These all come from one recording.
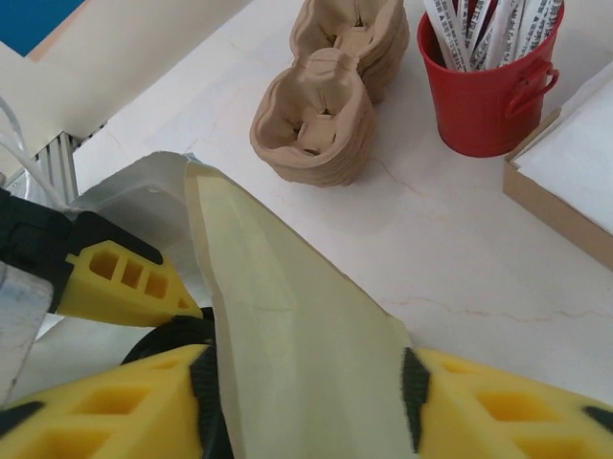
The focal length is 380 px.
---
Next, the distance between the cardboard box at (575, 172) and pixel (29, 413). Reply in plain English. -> Around 13.0 inches, point to point.
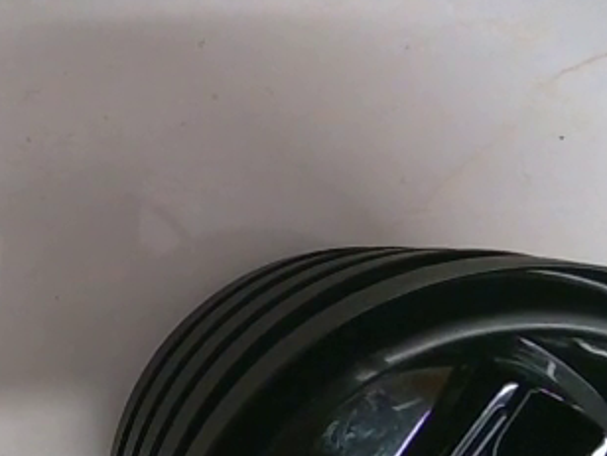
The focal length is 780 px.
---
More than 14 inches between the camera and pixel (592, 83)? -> no
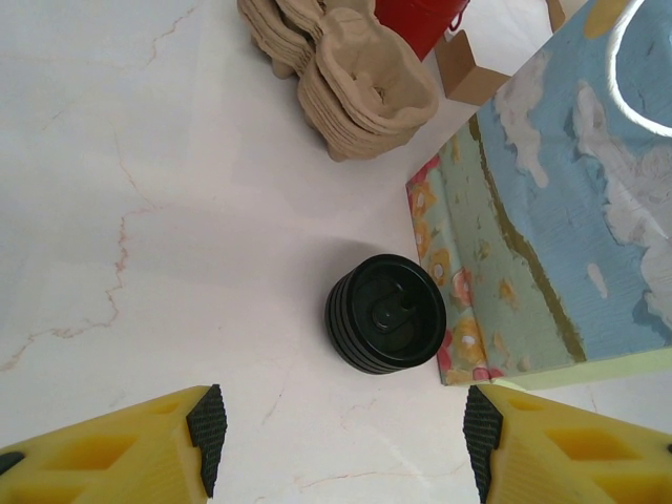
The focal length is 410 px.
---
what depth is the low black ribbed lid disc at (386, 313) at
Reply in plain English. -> The depth is 12.9 inches.
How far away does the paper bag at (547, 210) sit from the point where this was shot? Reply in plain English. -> Around 10.2 inches.
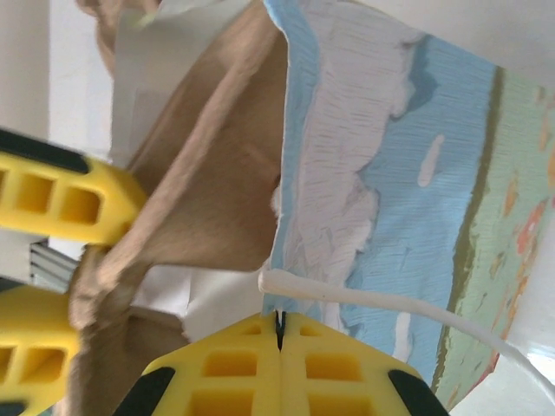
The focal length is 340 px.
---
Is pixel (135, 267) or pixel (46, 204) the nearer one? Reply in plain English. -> Pixel (135, 267) sits closer.
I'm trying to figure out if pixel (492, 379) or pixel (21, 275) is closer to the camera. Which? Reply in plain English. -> Pixel (492, 379) is nearer.
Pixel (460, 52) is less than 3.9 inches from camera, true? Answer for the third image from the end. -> no
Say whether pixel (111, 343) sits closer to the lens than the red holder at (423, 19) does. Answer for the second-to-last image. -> yes
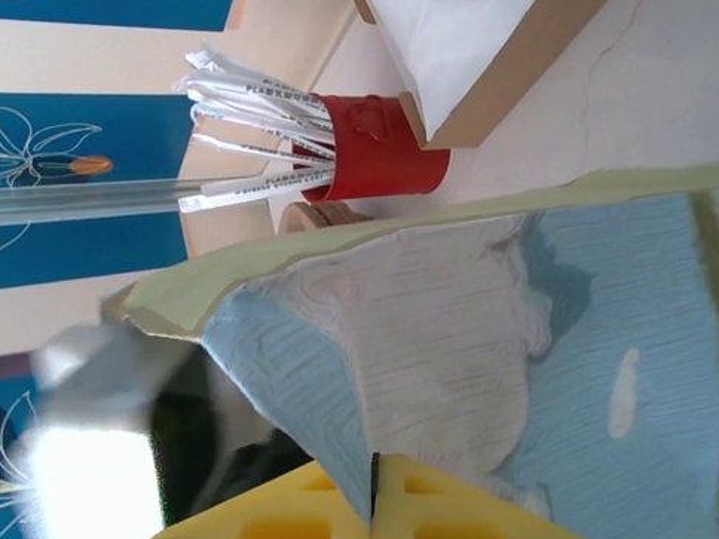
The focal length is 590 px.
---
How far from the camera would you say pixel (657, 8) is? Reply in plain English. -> Close to 13.2 inches.
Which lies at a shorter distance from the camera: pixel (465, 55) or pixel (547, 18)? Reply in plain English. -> Going with pixel (547, 18).
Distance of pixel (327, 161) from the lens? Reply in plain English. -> Roughly 21.4 inches from the viewpoint.
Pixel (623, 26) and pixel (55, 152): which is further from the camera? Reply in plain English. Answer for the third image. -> Pixel (55, 152) is further.
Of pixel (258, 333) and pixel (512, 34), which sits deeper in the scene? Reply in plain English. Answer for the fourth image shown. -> Pixel (512, 34) is the farther one.
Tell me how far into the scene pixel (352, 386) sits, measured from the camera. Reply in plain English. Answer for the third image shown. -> The depth is 13.3 inches.
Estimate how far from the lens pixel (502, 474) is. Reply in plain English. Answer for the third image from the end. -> Somewhere near 2.9 inches.
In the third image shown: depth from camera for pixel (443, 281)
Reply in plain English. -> About 14.7 inches.
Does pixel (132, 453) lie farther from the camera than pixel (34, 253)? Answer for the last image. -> no
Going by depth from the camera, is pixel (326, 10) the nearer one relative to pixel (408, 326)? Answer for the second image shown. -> no
